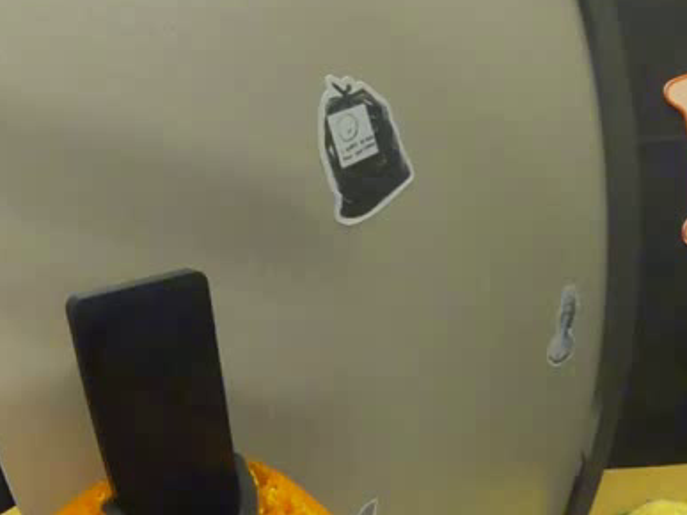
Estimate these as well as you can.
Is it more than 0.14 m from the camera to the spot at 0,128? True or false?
false

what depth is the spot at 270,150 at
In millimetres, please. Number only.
156

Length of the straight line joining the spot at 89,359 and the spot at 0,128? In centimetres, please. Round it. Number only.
6

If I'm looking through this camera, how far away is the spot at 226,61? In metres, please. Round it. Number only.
0.14

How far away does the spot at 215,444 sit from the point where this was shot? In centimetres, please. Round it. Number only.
13

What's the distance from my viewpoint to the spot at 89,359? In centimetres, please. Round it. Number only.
11

